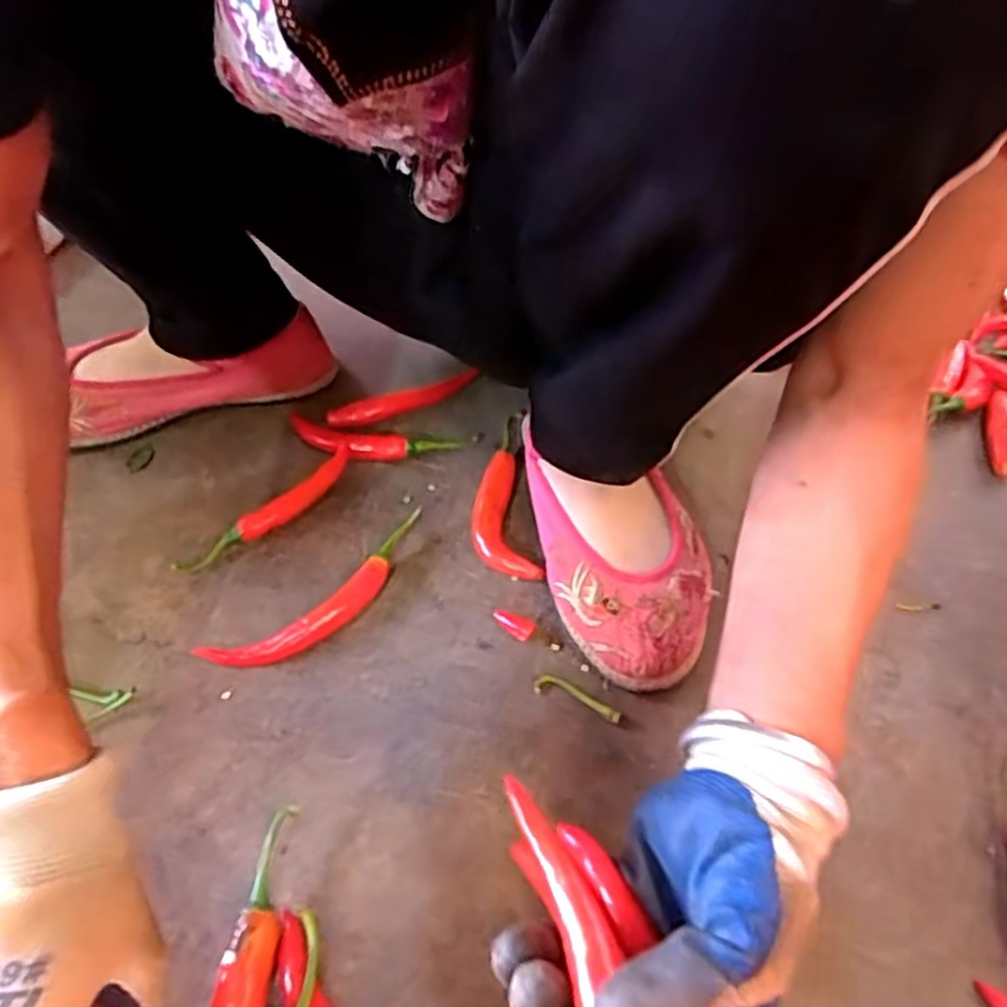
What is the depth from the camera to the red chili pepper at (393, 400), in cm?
55.4
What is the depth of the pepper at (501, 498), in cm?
50.7
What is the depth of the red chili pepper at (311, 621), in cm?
43.5
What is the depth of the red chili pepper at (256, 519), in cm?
47.8
